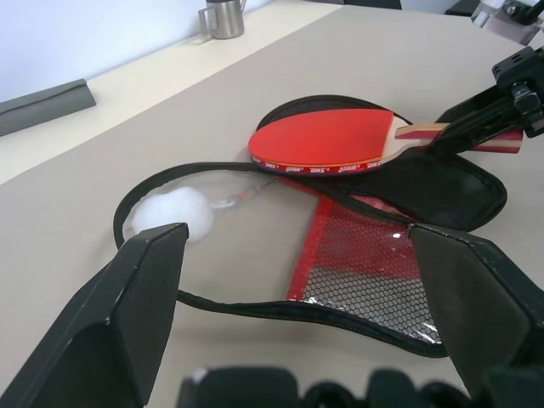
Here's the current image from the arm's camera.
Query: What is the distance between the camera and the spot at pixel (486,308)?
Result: It's roughly 6.7 cm from the lens.
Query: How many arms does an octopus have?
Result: An octopus has eight arms.
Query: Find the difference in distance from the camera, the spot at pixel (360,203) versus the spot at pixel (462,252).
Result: The spot at pixel (360,203) is 20.6 cm farther back.
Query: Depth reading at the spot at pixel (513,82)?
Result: Somewhere near 25.2 cm.
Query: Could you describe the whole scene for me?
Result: On a pale tabletop lies an open case with black edging, a clear section and a red-trimmed mesh section, with something round and white at its left side. A black gripper at the right holds a red paddle by its handle, while two dark jaws reach in from the bottom of the view. A metal mug and a folded grey item sit toward the back.
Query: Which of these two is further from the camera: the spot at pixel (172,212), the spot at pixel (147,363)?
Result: The spot at pixel (172,212) is the more distant one.
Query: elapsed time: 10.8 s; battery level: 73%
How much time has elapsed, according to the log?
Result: 10.8 s
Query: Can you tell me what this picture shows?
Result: A robot gripper holds a red table tennis paddle by its handle above an open black-edged case on a pale table, with another gripper's jaws in the foreground.
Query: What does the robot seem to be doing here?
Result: Handling a table tennis paddle and its case
